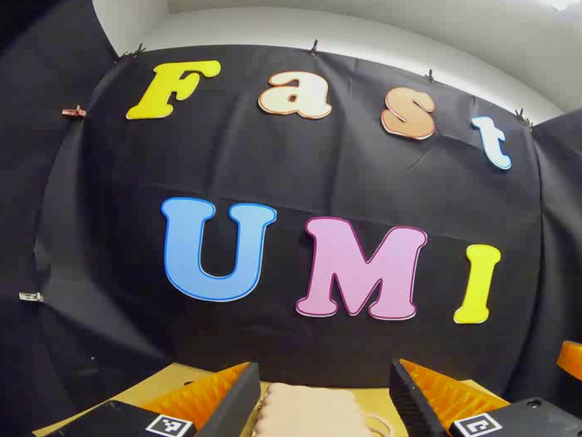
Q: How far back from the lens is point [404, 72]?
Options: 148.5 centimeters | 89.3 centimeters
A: 89.3 centimeters
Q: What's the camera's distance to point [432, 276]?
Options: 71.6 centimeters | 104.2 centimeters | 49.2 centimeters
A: 71.6 centimeters
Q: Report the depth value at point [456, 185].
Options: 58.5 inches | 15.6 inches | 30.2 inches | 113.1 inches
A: 30.2 inches
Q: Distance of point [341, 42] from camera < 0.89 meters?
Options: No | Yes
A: No
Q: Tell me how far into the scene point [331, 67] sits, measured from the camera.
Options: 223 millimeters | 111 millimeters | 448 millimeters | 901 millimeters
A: 901 millimeters
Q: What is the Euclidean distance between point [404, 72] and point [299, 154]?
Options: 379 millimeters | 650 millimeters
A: 650 millimeters
